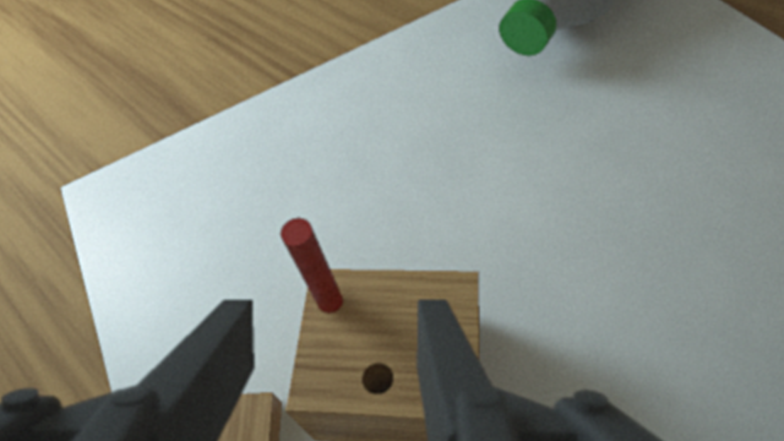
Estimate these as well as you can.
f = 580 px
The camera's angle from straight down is 34 degrees.
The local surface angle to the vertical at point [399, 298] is 90 degrees.
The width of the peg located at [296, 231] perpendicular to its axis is 1 cm.
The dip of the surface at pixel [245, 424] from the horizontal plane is 0 degrees.
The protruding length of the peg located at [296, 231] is 5 cm.
